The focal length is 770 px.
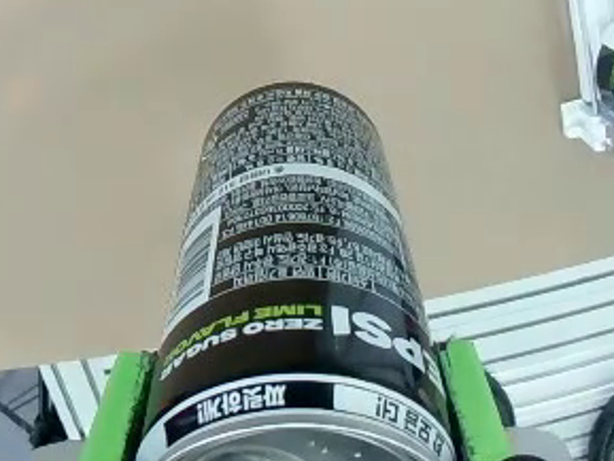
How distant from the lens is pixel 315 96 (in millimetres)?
194

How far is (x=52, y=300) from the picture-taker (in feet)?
1.534

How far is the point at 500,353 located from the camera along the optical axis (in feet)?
2.193

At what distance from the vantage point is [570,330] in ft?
2.168

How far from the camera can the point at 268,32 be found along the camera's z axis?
397mm

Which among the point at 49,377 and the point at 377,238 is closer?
the point at 377,238

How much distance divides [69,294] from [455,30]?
279 millimetres

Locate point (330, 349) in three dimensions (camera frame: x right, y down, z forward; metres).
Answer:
(0.004, 0.018, 0.115)

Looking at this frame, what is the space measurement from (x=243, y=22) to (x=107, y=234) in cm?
15.1

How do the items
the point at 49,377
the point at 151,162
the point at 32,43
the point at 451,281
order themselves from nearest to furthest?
the point at 32,43
the point at 151,162
the point at 451,281
the point at 49,377

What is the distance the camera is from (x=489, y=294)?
2.104 ft

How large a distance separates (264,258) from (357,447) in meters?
0.042

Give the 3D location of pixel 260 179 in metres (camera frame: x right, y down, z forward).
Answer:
(-0.010, -0.011, 0.160)

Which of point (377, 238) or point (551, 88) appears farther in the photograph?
point (551, 88)

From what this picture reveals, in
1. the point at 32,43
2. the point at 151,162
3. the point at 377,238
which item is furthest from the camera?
the point at 151,162

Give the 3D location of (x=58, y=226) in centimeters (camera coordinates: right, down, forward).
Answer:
(-14.7, -0.1, 44.3)

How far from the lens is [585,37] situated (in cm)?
39.2

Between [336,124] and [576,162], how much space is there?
0.294m

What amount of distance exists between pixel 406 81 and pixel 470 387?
0.303 meters

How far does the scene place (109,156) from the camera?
0.425 meters

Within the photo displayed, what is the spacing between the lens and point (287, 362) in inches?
4.41

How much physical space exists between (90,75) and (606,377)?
541 millimetres

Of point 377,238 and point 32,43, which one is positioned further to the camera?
point 32,43
